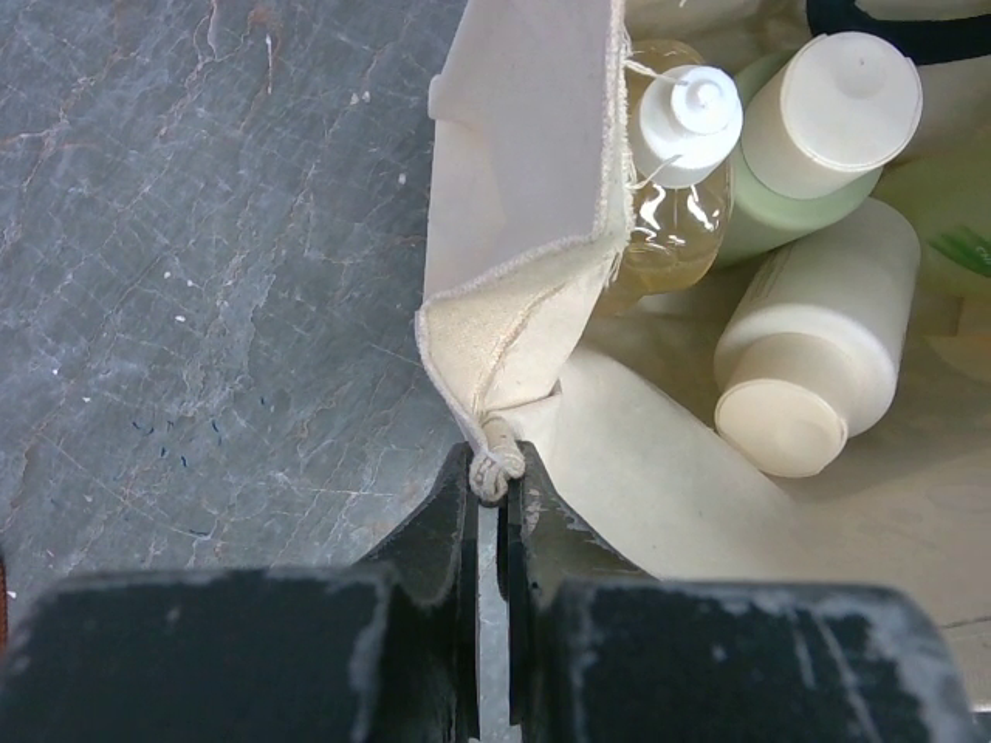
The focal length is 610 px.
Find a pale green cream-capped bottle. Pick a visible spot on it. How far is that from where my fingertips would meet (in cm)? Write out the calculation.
Where the fingertips would meet: at (494, 448), depth ≈ 14.9 cm
Pale green cream-capped bottle: at (844, 112), depth ≈ 19.4 cm
Ahead = object depth − fingertip depth = 19.4 − 14.9 = 4.5 cm
Right of the fingertips ≈ 11.3 cm
Down from the fingertips ≈ -10.3 cm
Straight-line distance = √(ahead² + right² + down²) = √(4.5² + 11.3² + (-10.3)²) = 15.9 cm
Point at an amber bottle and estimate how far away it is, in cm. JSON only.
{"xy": [677, 217], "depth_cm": 20.1}
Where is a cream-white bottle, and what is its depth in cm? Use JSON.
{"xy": [813, 356], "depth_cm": 22.2}
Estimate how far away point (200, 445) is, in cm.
35.0
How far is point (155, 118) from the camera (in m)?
0.345
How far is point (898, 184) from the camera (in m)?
0.295
